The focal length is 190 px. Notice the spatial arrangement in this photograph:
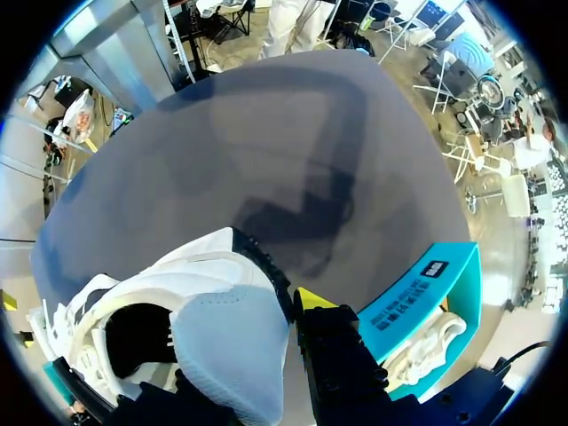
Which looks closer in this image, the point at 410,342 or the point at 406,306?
the point at 406,306

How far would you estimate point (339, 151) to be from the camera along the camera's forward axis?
360 millimetres

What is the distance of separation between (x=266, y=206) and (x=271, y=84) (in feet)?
0.96

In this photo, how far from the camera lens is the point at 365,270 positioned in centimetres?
34.2

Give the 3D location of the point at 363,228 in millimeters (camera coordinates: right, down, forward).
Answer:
(162, 22, 350)

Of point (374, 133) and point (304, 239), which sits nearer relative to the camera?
point (304, 239)

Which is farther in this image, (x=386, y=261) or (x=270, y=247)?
(x=386, y=261)

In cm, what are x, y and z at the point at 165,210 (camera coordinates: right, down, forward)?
(-22.0, -1.3, 30.6)

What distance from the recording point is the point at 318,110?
0.37m

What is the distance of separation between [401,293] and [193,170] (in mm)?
476

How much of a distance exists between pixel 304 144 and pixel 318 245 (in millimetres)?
198

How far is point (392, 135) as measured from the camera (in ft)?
1.27

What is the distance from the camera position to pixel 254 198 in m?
0.33

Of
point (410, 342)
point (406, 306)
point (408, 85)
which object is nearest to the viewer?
point (406, 306)

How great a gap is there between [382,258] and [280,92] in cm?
42.8

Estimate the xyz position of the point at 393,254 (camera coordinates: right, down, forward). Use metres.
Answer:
(0.243, 0.081, 0.354)

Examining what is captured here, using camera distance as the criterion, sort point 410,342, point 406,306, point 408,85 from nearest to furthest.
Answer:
1. point 406,306
2. point 410,342
3. point 408,85

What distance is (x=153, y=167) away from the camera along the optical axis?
31.0cm

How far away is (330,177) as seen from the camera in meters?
0.35

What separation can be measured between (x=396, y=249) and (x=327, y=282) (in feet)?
0.58

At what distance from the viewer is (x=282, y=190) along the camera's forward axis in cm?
33.7

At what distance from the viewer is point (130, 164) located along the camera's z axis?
0.992 feet

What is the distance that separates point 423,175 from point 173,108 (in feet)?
2.12
